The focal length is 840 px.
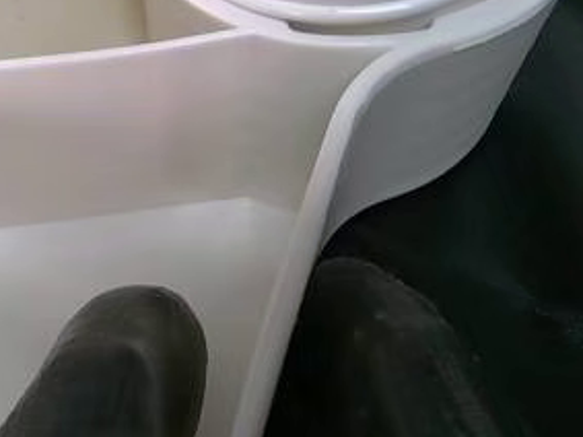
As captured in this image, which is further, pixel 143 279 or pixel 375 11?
pixel 143 279

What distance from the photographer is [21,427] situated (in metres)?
0.065

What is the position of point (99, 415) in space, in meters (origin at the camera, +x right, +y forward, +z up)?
(-0.015, 0.064, -0.015)

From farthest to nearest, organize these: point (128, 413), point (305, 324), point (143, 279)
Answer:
point (143, 279) > point (305, 324) > point (128, 413)

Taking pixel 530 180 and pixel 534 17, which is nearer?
pixel 534 17

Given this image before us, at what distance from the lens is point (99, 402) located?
65mm

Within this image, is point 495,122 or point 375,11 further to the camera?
point 495,122

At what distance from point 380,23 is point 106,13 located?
54 millimetres

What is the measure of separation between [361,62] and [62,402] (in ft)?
0.179

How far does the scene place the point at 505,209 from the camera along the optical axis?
131mm

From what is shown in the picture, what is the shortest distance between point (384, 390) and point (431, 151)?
55 millimetres

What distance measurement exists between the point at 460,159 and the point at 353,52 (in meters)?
0.039

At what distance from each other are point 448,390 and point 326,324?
19mm

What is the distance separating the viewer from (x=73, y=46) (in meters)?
0.133

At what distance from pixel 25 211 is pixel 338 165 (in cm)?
6.0

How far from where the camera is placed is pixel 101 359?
0.071 metres

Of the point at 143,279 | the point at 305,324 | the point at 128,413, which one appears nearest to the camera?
the point at 128,413

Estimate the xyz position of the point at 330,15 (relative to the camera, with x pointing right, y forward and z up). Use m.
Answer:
(0.004, 0.097, 0.023)

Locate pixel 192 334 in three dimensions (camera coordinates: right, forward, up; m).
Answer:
(-0.011, 0.090, -0.013)

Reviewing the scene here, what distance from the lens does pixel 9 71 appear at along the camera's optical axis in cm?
10.2

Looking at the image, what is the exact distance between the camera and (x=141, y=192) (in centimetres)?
12.8

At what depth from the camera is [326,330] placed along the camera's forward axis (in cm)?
8.3

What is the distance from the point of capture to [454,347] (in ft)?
0.246
